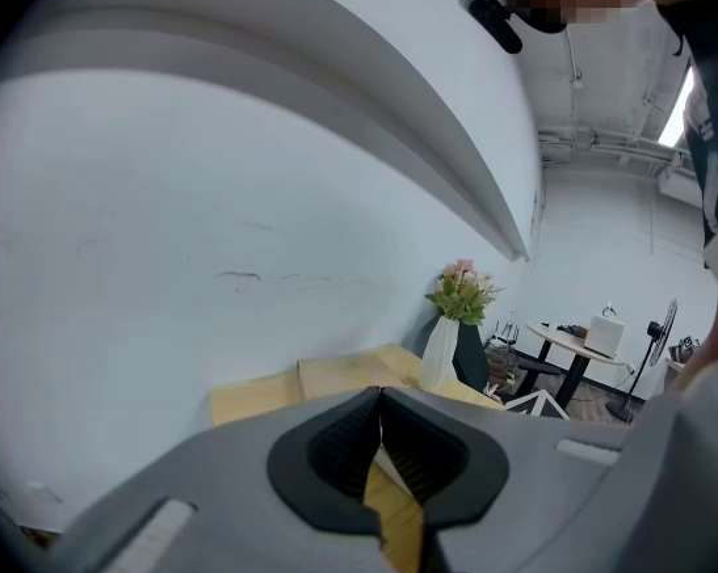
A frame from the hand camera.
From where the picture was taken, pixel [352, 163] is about 45.4 centimetres away.
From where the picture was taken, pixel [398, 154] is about 52.9 centimetres away.
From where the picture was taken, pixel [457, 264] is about 42.9 centimetres away.
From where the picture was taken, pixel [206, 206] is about 30.2 centimetres away.
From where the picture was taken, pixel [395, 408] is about 8.8 centimetres away.
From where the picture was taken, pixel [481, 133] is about 50.8 centimetres away.
